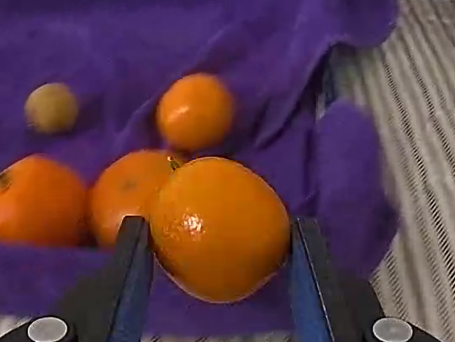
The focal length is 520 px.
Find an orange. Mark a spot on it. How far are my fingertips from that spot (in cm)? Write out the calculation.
Where the fingertips would meet: at (222, 243), depth ≈ 12.9 cm
Orange: at (216, 220), depth ≈ 10.7 cm
Ahead = object depth − fingertip depth = 10.7 − 12.9 = -2.2 cm
Right of the fingertips ≈ -0.2 cm
Down from the fingertips ≈ -1.1 cm
Distance = √(ahead² + right² + down²) = √((-2.2)² + (-0.2)² + (-1.1)²) = 2.5 cm
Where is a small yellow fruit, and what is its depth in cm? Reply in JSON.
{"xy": [52, 106], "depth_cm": 23.5}
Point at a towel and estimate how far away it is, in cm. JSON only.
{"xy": [118, 34], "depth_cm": 29.7}
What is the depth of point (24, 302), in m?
0.168
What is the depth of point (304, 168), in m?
0.204
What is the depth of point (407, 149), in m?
0.225
